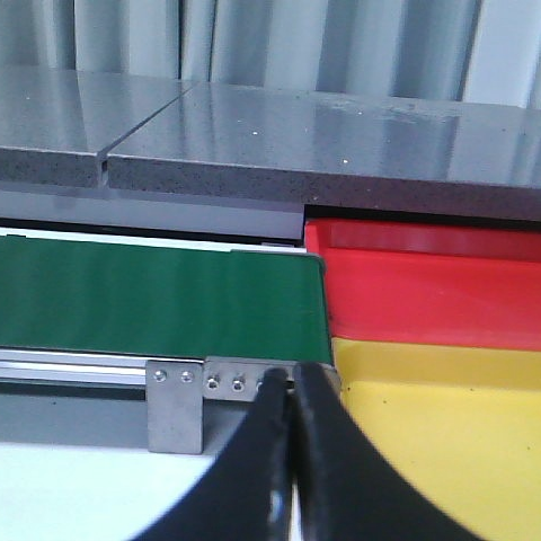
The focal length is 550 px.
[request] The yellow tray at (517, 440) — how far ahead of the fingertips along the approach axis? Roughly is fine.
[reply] 0.21 m
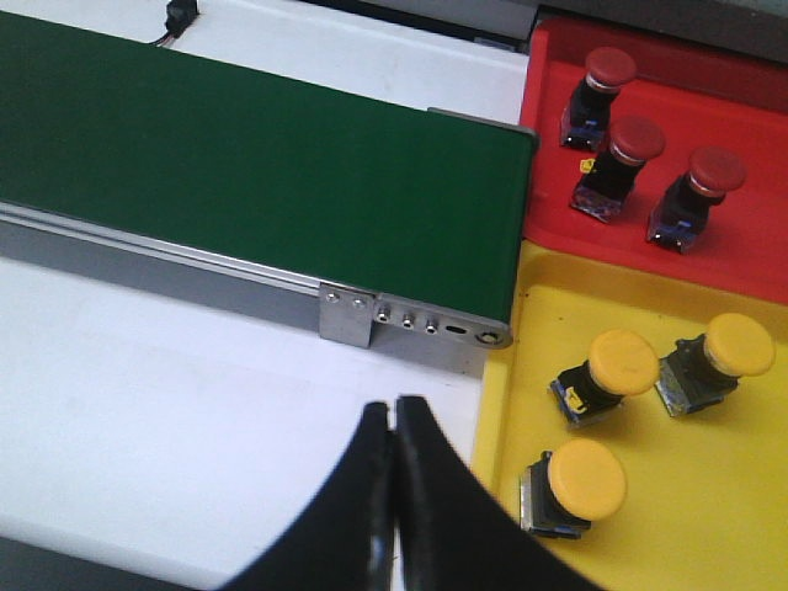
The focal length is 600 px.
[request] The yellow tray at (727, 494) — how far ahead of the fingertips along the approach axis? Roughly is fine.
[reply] 0.20 m
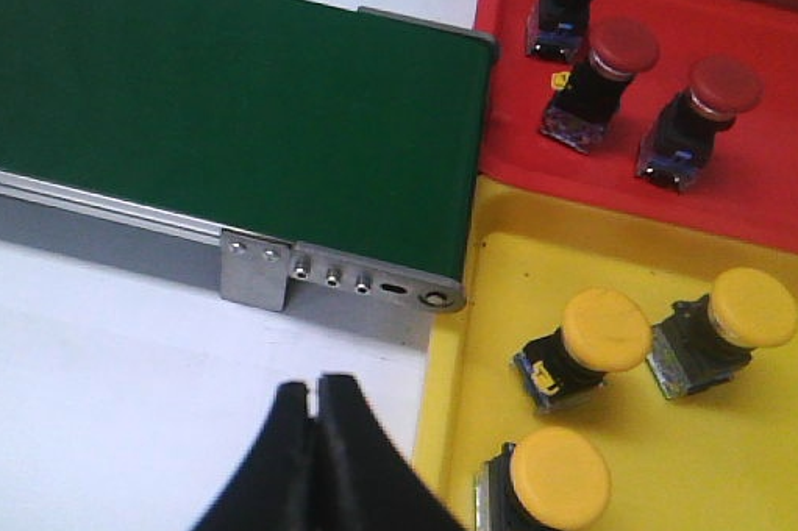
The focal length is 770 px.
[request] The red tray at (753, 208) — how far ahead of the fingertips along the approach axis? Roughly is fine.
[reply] 0.34 m
